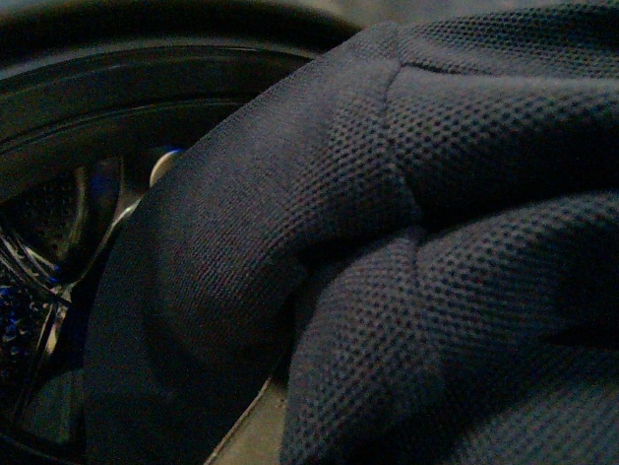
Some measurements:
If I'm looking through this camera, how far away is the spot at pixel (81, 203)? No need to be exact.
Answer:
About 0.57 meters.
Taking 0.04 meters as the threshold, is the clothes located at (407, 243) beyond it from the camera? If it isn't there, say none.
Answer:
Yes.
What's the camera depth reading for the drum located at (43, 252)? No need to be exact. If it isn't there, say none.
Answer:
About 0.57 meters.
